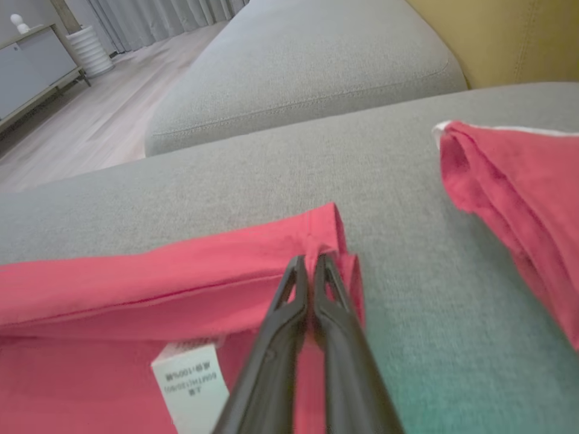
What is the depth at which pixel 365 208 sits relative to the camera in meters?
0.19

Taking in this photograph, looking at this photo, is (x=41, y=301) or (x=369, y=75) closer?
(x=41, y=301)

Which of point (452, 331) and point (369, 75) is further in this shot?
point (369, 75)

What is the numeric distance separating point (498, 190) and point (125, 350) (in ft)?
0.61

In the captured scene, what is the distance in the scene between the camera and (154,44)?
329.4 cm

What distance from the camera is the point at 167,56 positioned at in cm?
263.0

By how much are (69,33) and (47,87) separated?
0.80 metres

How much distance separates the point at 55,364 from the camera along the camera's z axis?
0.15 m

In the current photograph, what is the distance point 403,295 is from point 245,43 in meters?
0.65

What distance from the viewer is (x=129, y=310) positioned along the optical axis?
133 mm

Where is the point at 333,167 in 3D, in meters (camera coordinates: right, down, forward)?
(0.035, -0.038, 0.233)

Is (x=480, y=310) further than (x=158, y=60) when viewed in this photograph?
No

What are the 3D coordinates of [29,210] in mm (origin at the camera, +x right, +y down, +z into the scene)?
(-279, -7, 328)

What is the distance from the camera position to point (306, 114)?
0.46 metres

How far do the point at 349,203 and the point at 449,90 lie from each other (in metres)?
0.34

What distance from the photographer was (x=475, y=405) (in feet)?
0.34

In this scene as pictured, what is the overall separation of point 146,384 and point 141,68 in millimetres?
3021

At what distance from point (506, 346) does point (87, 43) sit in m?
3.54

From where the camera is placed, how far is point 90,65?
2788mm

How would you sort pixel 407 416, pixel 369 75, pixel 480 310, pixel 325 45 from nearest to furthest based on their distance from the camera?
pixel 407 416 → pixel 480 310 → pixel 369 75 → pixel 325 45

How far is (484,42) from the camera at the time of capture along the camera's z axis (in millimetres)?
402

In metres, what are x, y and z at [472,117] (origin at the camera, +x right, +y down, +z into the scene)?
(0.156, -0.085, 0.249)

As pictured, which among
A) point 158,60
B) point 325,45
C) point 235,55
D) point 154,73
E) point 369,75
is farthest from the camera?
point 158,60
